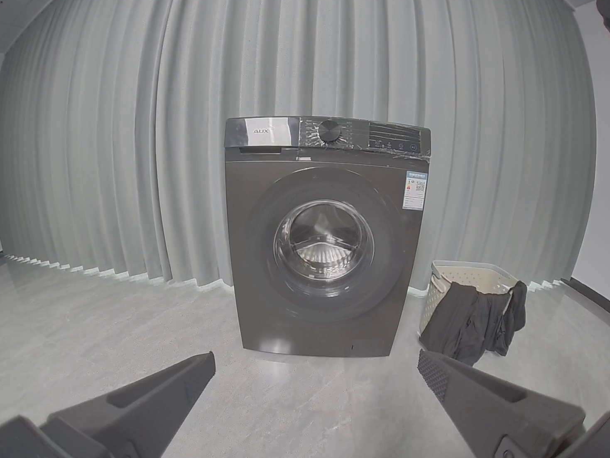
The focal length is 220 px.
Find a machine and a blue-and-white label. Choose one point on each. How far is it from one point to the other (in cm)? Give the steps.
Machine: at (327, 197), depth ≈ 59.6 cm
Blue-and-white label: at (416, 179), depth ≈ 57.2 cm
Difference in the image plane ≈ 26.4 cm
Depth difference = 59.6 − 57.2 = 2.4 cm
Distance = √(difference in the image plane² + depth difference²) = √(26.4² + 2.4²) = 26.5 cm
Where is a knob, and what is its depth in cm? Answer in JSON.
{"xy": [327, 131], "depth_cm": 52.9}
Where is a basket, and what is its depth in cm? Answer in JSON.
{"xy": [485, 277], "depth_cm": 88.8}
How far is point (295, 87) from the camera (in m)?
0.919
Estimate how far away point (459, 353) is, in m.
0.686
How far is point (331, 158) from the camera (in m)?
0.562
